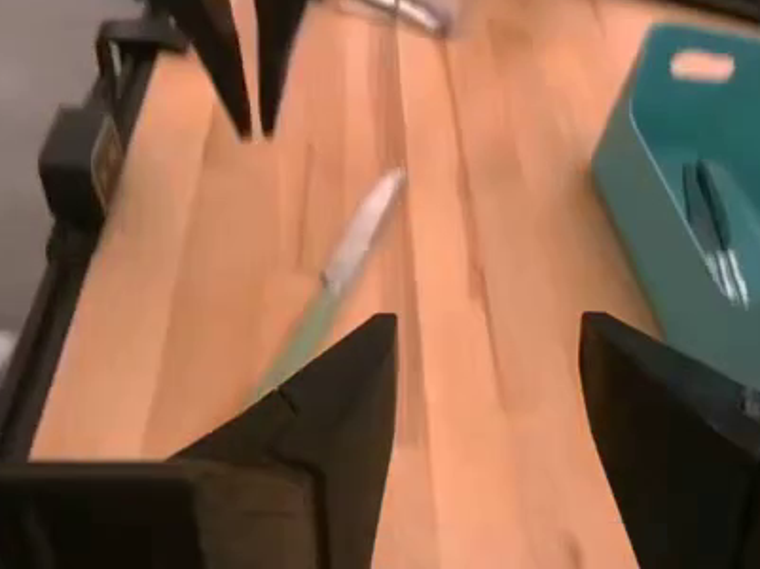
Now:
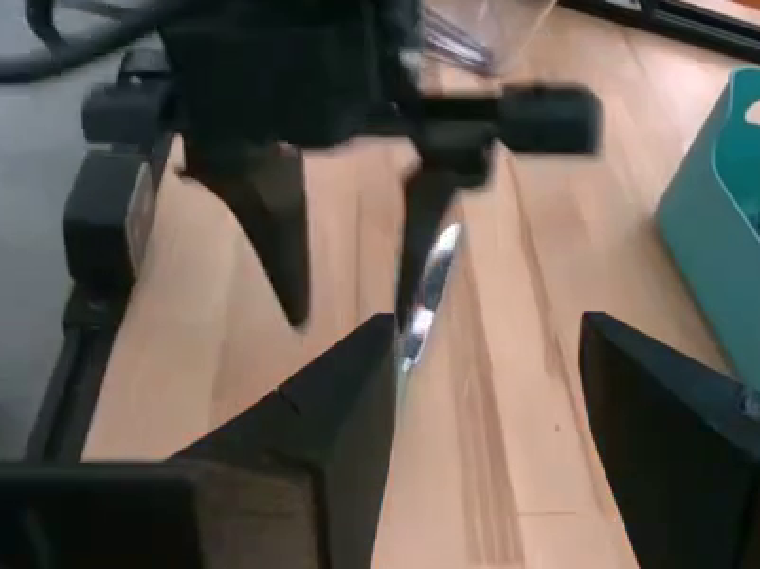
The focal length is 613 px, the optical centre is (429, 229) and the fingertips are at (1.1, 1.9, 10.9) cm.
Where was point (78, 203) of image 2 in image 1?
[49, 152]
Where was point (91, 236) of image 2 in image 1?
[65, 180]
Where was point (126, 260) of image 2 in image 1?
[95, 199]
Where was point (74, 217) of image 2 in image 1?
[48, 164]
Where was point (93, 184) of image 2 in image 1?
[63, 135]
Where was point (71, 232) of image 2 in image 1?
[47, 177]
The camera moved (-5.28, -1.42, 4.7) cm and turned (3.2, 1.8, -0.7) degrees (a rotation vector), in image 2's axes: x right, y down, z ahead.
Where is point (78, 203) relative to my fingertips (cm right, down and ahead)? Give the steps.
Match in image 1: (49, 152)
Lens distortion: small
Corrected for the turn = (49, 152) rotated by (-3.2, -1.8, 0.7) degrees = (25, 181)
Shift in x = 25 - 78 = -53 px
Pixels from centre = 25 - 429 = -404 px
Depth = (focal length * move right - pixels from centre * move ahead) / shift = (613 * (-5.28) - (-404) * 4.7) / (-53) = (-3236.64 - (-1898.8)) / (-53) = -1337.84 / (-53) = 25.2 cm
Right of the camera = (x - centre x) * depth / focal length = (78 - 429) * 25.2 / 613 = -14.4 cm
Down from the camera = (y - centre y) * depth / focal length = (203 - 229) * 25.2 / 613 = -1.1 cm
Offset = (right, down, depth) - fingertips = (-14.4, -1.1, 25.2) - (1.1, 1.9, 10.9) = (-15.5, -3.0, 14.3) cm
If I closed now, would that point be between the fingertips? no
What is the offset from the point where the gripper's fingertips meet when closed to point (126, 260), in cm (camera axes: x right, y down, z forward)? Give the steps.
Match in image 1: (95, 199)
Lens distortion: small
Corrected for the turn = (95, 199) rotated by (-3.2, -1.8, 0.7) degrees = (70, 229)
Shift in x = 70 - 126 = -56 px
Pixels from centre = 70 - 429 = -359 px
Depth = (focal length * move right - pixels from centre * move ahead) / shift = (613 * (-5.28) - (-359) * 4.7) / (-56) = (-3236.64 - (-1687.3)) / (-56) = -1549.34 / (-56) = 27.7 cm
Right of the camera = (x - centre x) * depth / focal length = (126 - 429) * 27.7 / 613 = -13.7 cm
Down from the camera = (y - centre y) * depth / focal length = (260 - 229) * 27.7 / 613 = 1.4 cm
Offset = (right, down, depth) - fingertips = (-13.7, 1.4, 27.7) - (1.1, 1.9, 10.9) = (-14.8, -0.5, 16.8) cm
If I closed now, would that point be between the fingertips? no
